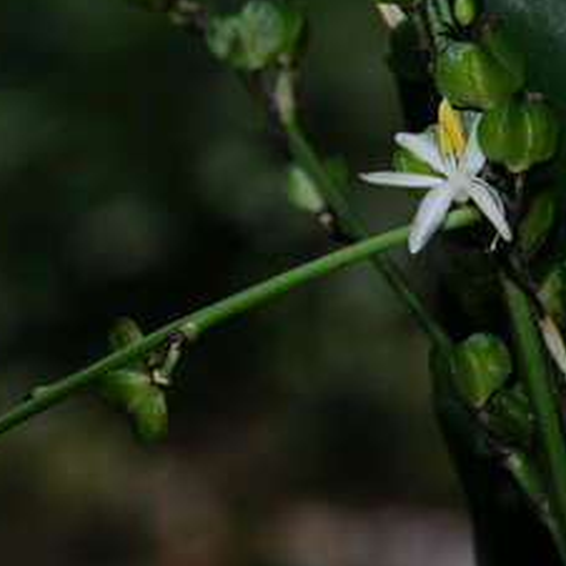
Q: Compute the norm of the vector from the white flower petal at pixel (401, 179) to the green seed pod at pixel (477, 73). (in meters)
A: approximately 0.017 m
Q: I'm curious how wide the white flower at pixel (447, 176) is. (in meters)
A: approximately 0.018 m
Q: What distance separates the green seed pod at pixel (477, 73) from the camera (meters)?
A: approximately 0.209 m
